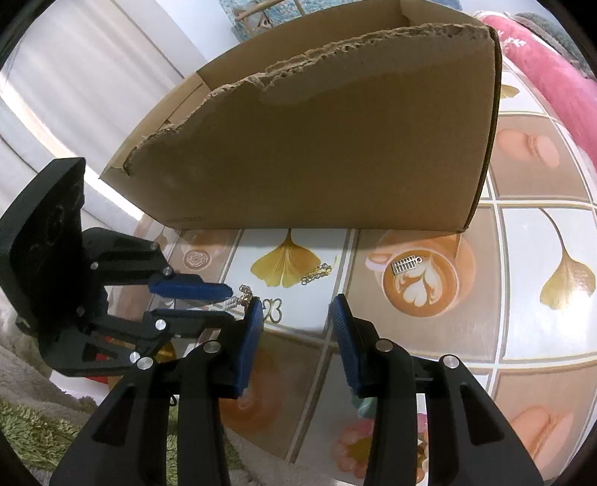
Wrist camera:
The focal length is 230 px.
The camera's distance to the spot at column 176, row 193 is greater than its distance to the spot at column 298, row 401 by 1.9 in.
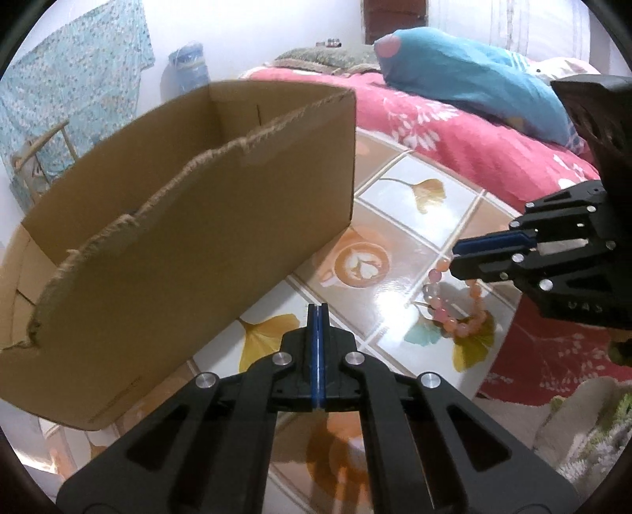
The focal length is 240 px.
The camera's distance to the spot at column 303, row 311 is greater than its distance to the spot at column 315, row 167 by 1.0 in.
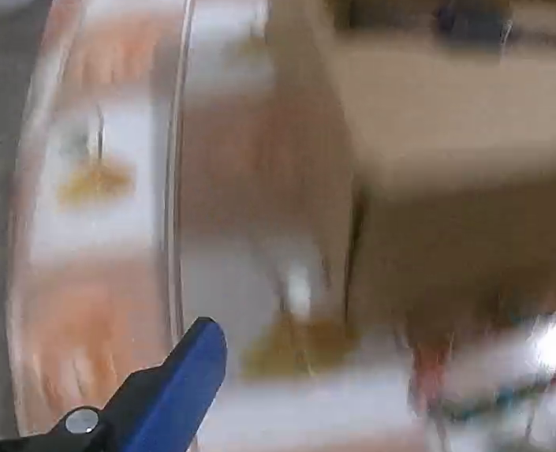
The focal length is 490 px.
The camera's distance to the spot at column 223, row 10 is greater than its distance to the spot at column 445, row 410 by 5.6 in.
